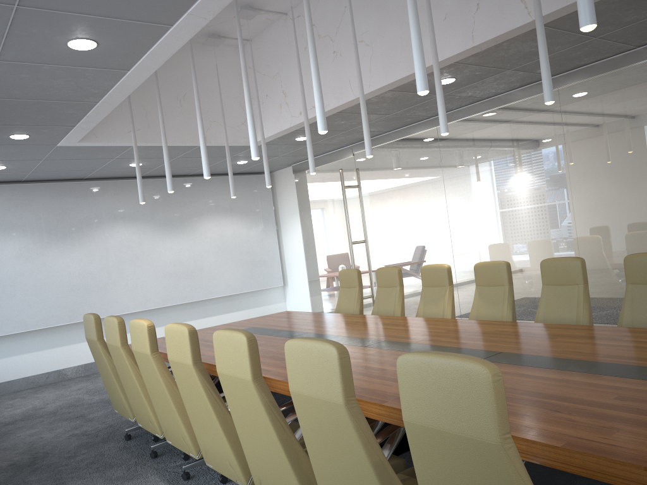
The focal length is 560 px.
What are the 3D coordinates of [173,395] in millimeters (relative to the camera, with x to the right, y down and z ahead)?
(-1169, 1189, 4364)

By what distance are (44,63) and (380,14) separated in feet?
11.7

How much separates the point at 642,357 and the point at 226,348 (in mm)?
2501

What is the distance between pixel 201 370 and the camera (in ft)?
12.2

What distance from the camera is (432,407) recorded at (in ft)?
6.42

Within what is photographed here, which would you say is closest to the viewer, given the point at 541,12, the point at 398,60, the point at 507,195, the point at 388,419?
the point at 388,419

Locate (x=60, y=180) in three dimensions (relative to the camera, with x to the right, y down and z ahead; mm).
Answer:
(-4690, -1101, 10010)

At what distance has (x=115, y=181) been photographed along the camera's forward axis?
10.4 meters

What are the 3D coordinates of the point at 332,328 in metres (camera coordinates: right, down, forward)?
(0.09, 0.93, 6.07)

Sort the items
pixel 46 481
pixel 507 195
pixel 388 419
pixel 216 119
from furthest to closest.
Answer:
pixel 216 119, pixel 507 195, pixel 46 481, pixel 388 419

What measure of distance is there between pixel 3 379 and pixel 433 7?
869cm

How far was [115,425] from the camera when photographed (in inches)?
260

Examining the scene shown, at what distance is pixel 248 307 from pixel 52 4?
906cm

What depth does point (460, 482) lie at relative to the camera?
1958 mm

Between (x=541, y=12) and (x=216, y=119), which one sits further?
(x=216, y=119)

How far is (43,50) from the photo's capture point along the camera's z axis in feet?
13.5

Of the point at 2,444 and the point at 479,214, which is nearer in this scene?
the point at 2,444

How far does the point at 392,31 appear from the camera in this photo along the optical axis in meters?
6.13

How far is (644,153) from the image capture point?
6230mm

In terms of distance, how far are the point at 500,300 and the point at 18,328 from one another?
25.4 ft

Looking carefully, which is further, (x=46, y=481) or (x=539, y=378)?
(x=46, y=481)

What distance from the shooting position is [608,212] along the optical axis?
662 cm

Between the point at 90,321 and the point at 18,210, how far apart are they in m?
4.81
